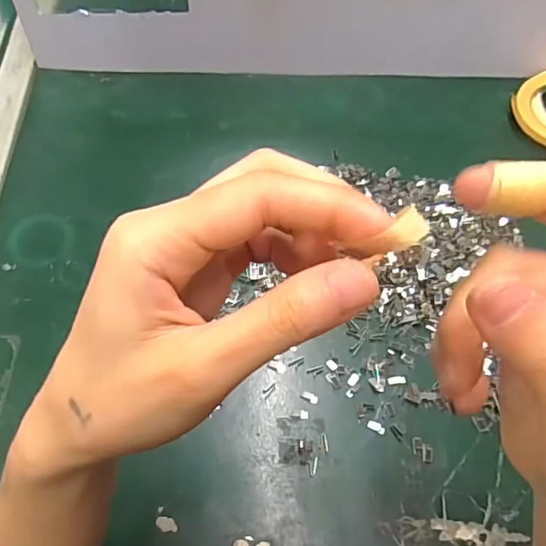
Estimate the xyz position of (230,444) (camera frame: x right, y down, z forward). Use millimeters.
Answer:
(-35, 137, 379)

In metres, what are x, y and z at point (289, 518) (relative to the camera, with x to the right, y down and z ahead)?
(0.011, 0.184, 0.355)

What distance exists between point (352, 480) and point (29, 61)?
0.574m

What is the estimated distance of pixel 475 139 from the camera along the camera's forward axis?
59.1 centimetres

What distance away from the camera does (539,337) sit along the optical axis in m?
0.136

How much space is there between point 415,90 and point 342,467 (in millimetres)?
422

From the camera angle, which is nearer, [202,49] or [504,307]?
[504,307]

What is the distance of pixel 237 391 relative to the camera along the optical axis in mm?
402

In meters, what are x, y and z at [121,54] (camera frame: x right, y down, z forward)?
(-0.172, -0.235, 0.577)

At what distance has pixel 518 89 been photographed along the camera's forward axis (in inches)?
23.02

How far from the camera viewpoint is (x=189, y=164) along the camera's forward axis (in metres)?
0.553

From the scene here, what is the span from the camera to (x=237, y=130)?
57.1cm

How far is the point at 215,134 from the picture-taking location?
0.566 m

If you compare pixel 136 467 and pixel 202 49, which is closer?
pixel 136 467

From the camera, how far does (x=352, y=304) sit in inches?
5.62

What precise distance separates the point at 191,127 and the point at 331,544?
1.418 ft

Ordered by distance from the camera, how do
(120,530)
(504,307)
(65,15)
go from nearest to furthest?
(504,307) → (120,530) → (65,15)

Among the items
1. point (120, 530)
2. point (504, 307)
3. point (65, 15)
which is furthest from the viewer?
point (65, 15)

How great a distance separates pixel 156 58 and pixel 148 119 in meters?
0.071

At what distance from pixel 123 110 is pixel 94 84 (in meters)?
0.054

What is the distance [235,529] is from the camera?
0.348 metres

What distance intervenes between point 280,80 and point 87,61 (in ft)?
0.711

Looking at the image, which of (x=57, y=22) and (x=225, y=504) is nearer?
(x=225, y=504)
